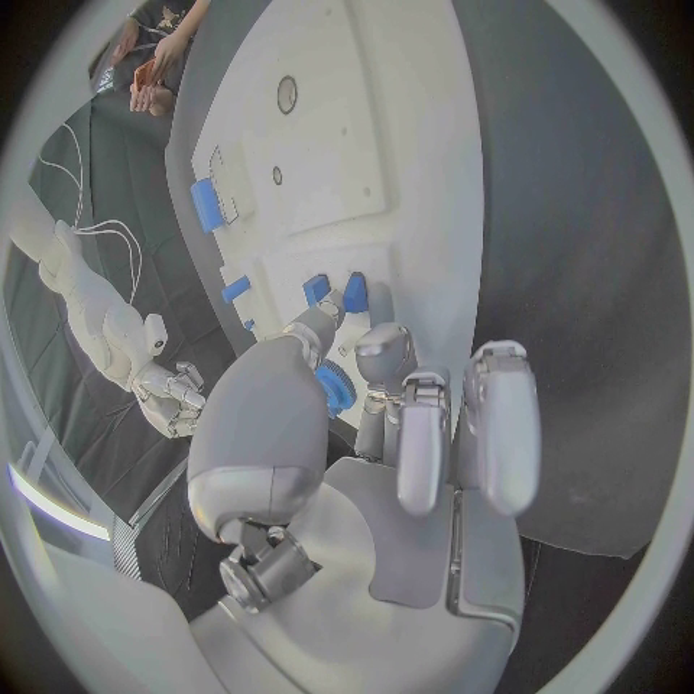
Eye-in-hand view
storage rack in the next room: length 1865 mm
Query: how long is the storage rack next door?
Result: The storage rack is 1865 mm long.
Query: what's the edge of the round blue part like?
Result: It has ridged teeth all the way along its rim.
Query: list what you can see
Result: robot hand, second robot arm, white board, blue parts, white cables, dark fabric, a person's hands
Query: Say the depth of the surface at (x=431, y=226).
Result: 3.6 in from the camera.
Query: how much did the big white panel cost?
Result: can't tell from a photo
Query: For this image, is the gear seen at (x=336, y=388) less than 4 in away from the camera?
Result: no
